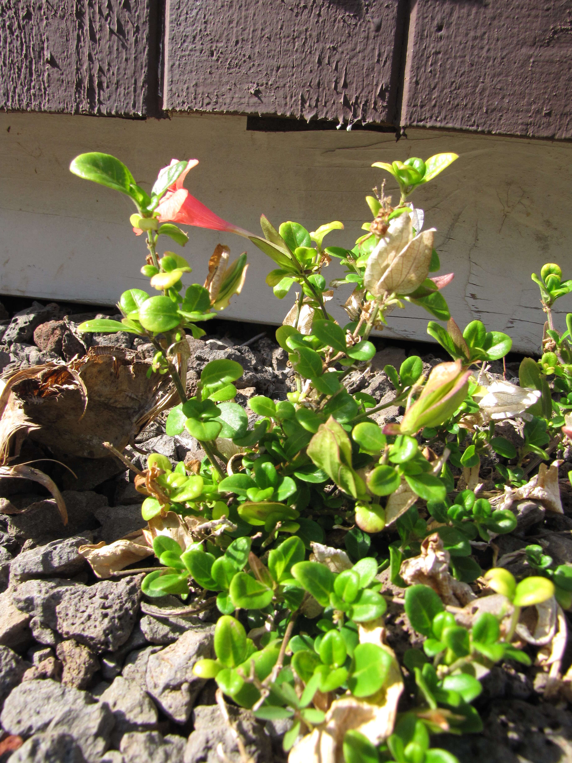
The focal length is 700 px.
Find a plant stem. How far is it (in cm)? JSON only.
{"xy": [283, 648], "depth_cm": 24.7}
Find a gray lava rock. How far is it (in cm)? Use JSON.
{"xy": [179, 672], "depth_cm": 26.4}
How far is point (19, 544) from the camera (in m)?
0.344
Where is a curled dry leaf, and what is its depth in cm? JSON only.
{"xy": [436, 573], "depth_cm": 26.1}
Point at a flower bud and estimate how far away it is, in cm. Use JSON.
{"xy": [435, 399], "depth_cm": 24.8}
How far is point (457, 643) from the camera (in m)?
0.229
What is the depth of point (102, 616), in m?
0.287
